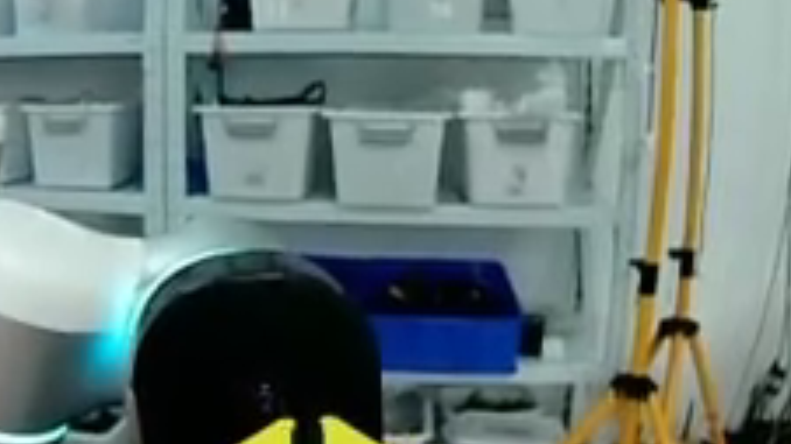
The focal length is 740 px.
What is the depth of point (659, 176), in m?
1.57
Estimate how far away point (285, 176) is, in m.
1.81
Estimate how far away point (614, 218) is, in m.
1.74
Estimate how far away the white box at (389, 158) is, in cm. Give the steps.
Actual size ~ 24.7 cm
Edge pixels: (335, 156), (440, 161)
Size in the image = sqrt((440 - 335)**2 + (161 - 156)**2) = 105 px
Depth = focal length * actual size / size in the image = 740 * 24.7 / 105 = 174.1 cm
